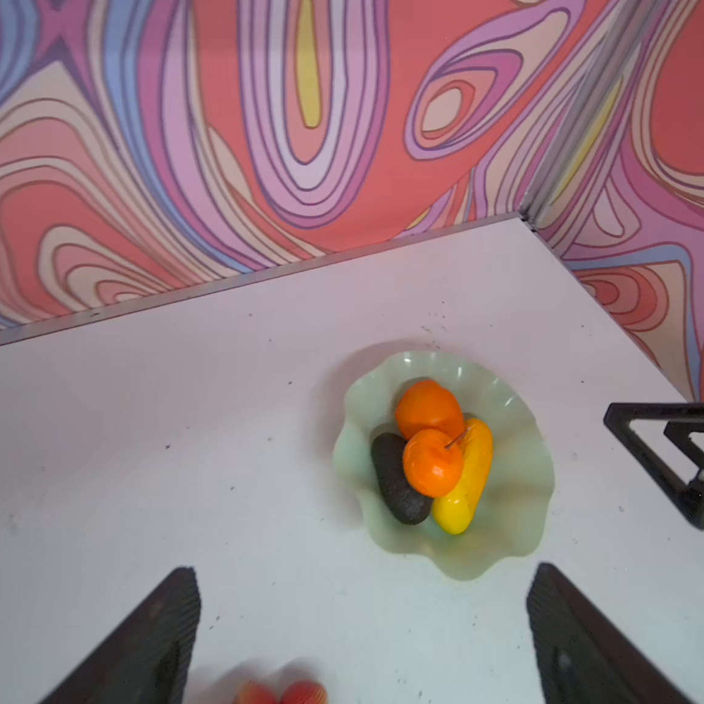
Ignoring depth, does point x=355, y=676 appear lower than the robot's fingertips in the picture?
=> yes
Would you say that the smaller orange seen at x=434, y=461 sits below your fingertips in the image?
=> no
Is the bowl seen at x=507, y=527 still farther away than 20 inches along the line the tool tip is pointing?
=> no
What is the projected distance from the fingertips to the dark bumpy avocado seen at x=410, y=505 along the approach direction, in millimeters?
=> 236 millimeters
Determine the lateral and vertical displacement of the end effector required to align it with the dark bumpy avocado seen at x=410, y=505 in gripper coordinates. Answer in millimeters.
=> right: 54 millimeters, down: 209 millimeters
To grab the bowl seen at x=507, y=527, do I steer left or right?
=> right
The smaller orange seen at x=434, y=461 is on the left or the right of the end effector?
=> right
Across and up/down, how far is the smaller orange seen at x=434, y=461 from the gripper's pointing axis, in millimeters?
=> right: 73 millimeters, down: 159 millimeters
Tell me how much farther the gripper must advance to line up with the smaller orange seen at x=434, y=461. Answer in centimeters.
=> 23.6 centimeters
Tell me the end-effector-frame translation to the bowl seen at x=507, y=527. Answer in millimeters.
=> right: 153 millimeters, down: 236 millimeters, forward: 234 millimeters
